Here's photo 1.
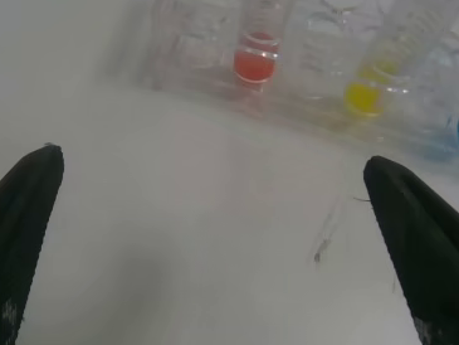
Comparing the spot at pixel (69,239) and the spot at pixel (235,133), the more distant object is the spot at pixel (235,133).
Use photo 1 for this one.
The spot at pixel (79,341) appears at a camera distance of 224 mm.
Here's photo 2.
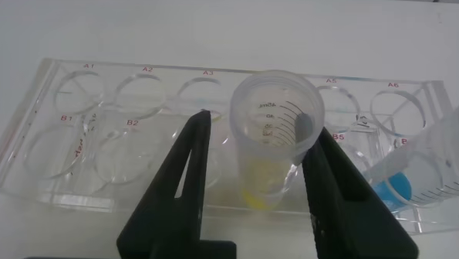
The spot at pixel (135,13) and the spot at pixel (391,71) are 269 mm apart.
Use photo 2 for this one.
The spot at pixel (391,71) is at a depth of 241 mm.
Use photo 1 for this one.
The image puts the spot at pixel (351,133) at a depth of 290 mm.
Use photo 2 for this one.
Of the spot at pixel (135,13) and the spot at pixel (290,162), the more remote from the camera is the spot at pixel (135,13).
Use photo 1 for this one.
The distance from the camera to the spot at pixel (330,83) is 295 mm.
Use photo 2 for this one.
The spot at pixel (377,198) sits 85 mm from the camera.
